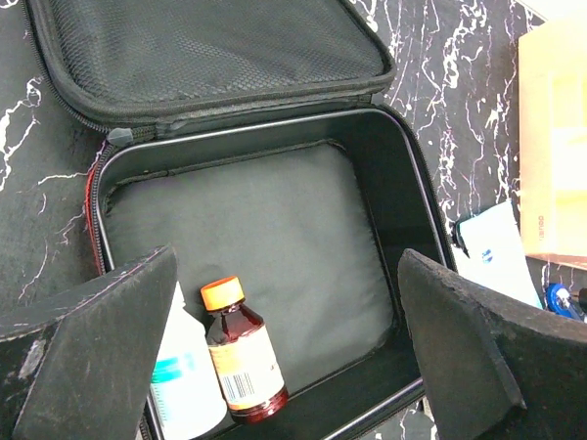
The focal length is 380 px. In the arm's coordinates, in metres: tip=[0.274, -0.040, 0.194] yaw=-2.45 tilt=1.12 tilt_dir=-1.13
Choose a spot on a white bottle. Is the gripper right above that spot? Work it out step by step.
White bottle: pixel (190, 403)
Spot straight below the gripper: (188, 269)
Offset right in the picture ≈ -0.005 m
Offset up in the picture ≈ -0.087 m
Picture right, in the arm's axes = (cos(yaw), sin(yaw)) = (cos(-2.45), sin(-2.45)) = (-0.770, -0.638)
Picture up, in the arm's axes = (-sin(yaw), cos(yaw)) = (0.638, -0.770)
Move = offset right * picture right + offset up * picture up = -0.005 * (-0.770, -0.638) + (-0.087) * (0.638, -0.770) = (-0.052, 0.070) m
Goal = tip + move = (0.274, -0.040) + (-0.052, 0.070) = (0.222, 0.030) m
Distance to move = sqrt((-0.052)^2 + 0.070^2) = 0.087 m
Lined up (within 0.02 m)? 0.087 >= 0.02, so no
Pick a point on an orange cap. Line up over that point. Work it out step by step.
Orange cap: pixel (224, 292)
Spot straight below the gripper: (188, 269)
Offset right in the picture ≈ 0.018 m
Offset up in the picture ≈ -0.017 m
Picture right, in the arm's axes = (cos(yaw), sin(yaw)) = (cos(-2.45), sin(-2.45)) = (-0.770, -0.638)
Picture up, in the arm's axes = (-sin(yaw), cos(yaw)) = (0.638, -0.770)
Move = offset right * picture right + offset up * picture up = 0.018 * (-0.770, -0.638) + (-0.017) * (0.638, -0.770) = (-0.025, 0.002) m
Goal = tip + move = (0.274, -0.040) + (-0.025, 0.002) = (0.249, -0.038) m
Distance to move = sqrt((-0.025)^2 + 0.002^2) = 0.025 m
Lined up before the move (within 0.02 m)? 0.025 >= 0.02, so no
